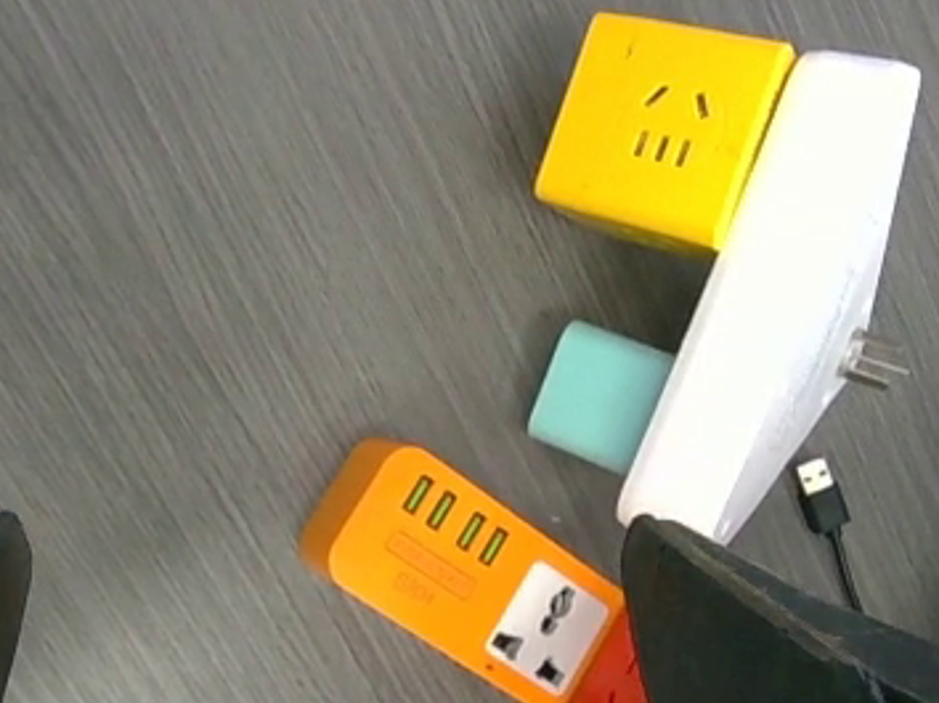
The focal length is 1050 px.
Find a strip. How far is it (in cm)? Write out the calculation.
Position in the image: (462, 579)
Edges: (478, 678), (572, 556)
Apparent size = sqrt((572 - 478)^2 + (678 - 556)^2) = 154 px
Real size ≈ 4.9 cm
Distance = focal length * real size / apparent size = 1050 * 4.9 / 154 = 33.4 cm
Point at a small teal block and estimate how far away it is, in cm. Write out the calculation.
Position in the image: (595, 391)
Edges: (573, 454), (621, 336)
Apparent size = sqrt((621 - 573)^2 + (454 - 336)^2) = 127 px
Real size ≈ 4.1 cm
Distance = focal length * real size / apparent size = 1050 * 4.1 / 127 = 33.9 cm
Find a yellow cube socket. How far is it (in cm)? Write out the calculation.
Position in the image: (661, 128)
Edges: (624, 233), (698, 28)
Apparent size = sqrt((698 - 624)^2 + (233 - 28)^2) = 218 px
Real size ≈ 6.1 cm
Distance = focal length * real size / apparent size = 1050 * 6.1 / 218 = 29.4 cm
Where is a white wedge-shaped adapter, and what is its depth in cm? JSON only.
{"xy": [767, 287], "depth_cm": 29.0}
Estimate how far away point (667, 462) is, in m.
0.304
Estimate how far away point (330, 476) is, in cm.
34.1
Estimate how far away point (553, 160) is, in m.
0.316
